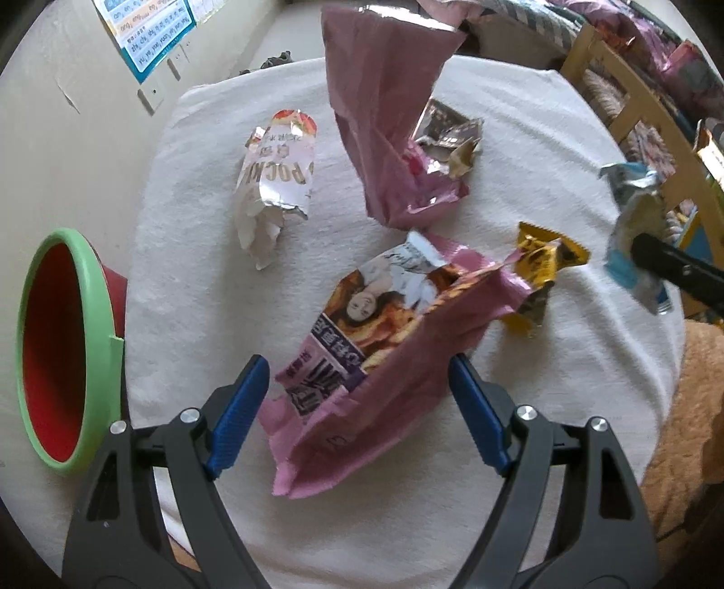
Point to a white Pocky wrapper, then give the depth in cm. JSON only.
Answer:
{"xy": [276, 181], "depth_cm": 13.5}

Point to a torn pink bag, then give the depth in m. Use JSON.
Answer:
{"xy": [384, 113], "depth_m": 0.109}

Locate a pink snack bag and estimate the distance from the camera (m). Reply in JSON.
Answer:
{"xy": [384, 352], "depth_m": 0.101}

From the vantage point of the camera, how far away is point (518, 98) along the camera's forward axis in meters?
0.214

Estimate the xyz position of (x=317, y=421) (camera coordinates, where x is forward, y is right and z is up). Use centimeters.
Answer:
(10.0, -1.7, -5.4)

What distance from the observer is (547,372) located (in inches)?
5.56

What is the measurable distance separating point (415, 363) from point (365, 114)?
111mm

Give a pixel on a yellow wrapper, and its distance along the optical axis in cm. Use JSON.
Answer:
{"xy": [543, 263], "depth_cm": 12.7}

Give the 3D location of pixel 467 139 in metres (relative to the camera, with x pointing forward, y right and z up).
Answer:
(0.157, 0.070, 0.096)

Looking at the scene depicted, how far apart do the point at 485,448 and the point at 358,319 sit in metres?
0.070

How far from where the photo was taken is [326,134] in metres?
0.193

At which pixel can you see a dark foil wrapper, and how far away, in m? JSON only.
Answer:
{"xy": [447, 136], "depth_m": 0.164}

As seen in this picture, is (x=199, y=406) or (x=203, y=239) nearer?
(x=199, y=406)

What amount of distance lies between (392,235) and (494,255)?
6.8 cm

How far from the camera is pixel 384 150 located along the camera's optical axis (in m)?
0.120

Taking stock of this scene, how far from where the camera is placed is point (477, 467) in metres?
0.127

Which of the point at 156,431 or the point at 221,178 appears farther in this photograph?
the point at 221,178

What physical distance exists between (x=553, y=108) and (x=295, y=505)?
16.92 inches

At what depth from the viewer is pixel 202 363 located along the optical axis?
14.7 cm

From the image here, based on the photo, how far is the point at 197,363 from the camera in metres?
0.147

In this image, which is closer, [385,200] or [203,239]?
[385,200]

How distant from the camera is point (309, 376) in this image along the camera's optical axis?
0.115m
